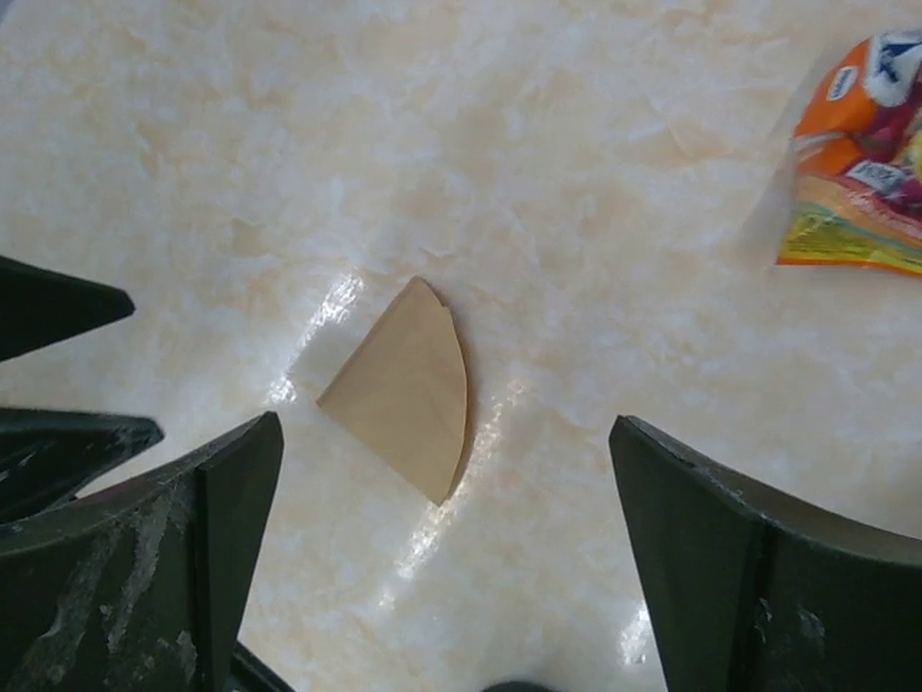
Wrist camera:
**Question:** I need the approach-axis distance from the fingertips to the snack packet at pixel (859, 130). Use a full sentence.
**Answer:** To be level with the snack packet at pixel (859, 130), the gripper must still advance 8.0 inches.

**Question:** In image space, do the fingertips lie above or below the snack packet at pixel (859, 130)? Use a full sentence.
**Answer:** In the image, the fingertips are below the snack packet at pixel (859, 130).

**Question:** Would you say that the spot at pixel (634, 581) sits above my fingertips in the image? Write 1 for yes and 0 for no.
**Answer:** 0.

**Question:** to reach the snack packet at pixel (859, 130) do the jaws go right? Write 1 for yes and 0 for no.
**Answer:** 1

